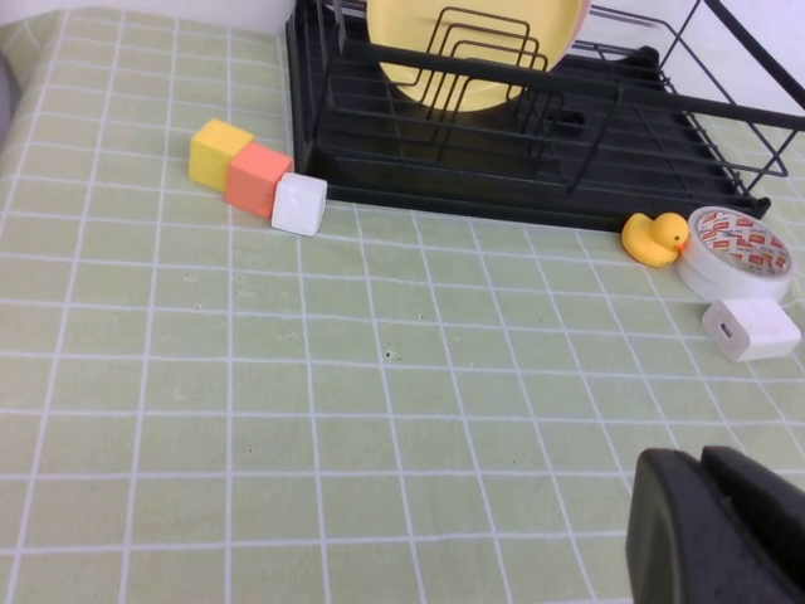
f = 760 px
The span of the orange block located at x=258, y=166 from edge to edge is 3.6 cm.
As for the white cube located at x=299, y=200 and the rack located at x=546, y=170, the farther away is the rack.
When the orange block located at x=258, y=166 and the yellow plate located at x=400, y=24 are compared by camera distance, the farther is the yellow plate.
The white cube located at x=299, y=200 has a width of 3.4 cm.
